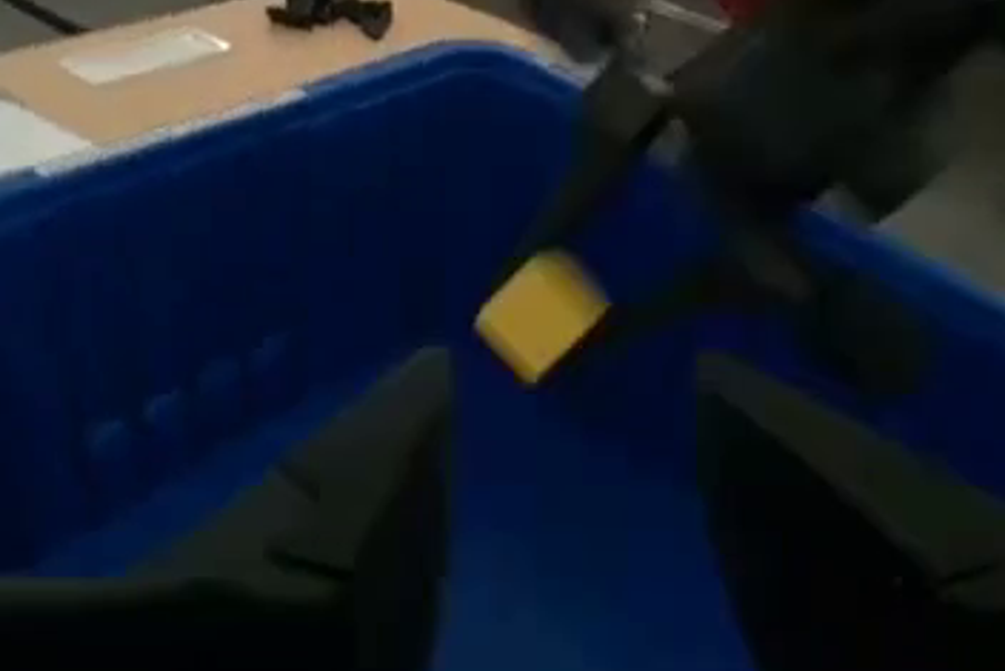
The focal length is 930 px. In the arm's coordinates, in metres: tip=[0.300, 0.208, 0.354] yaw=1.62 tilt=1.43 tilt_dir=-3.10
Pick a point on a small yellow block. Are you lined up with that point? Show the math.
Small yellow block: pixel (543, 306)
Spot straight below the gripper: below the image
Error right in the image ~ 0.017 m
Error up in the image ~ 0.187 m
Image right, in the arm's axes = (cos(yaw), sin(yaw)) = (cos(1.62), sin(1.62)) = (-0.049, 0.999)
Image up, in the arm's axes = (-sin(yaw), cos(yaw)) = (-0.999, -0.049)
Move = error right * image right + error up * image up = 0.017 * (-0.049, 0.999) + 0.187 * (-0.999, -0.049) = (-0.188, 0.008) m
New position = tip + move = (0.300, 0.208) + (-0.188, 0.008) = (0.112, 0.216) m
Length of the move = sqrt((-0.188)**2 + 0.008**2) = 0.188 m
Lined up (within 0.02 m)? 0.188 >= 0.02, so no
